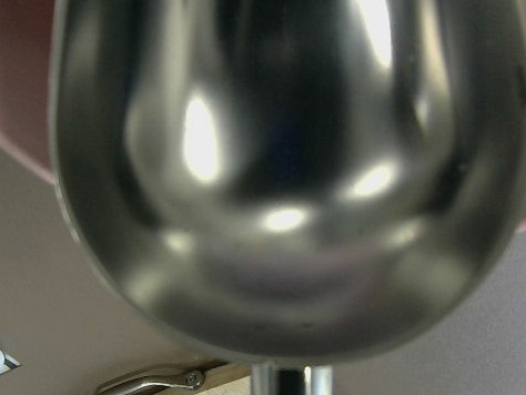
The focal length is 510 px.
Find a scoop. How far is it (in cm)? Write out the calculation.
Pixel: (296, 158)
Endpoints: (81, 243), (505, 243)
Size in pixels = 505 − 81 = 424 px
True size ≈ 8.3 cm
Distance = focal length × true size / size in pixels = 510 × 8.3 / 424 = 10.0 cm
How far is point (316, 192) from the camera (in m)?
0.103
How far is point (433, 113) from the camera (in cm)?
10.3
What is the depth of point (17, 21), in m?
0.142
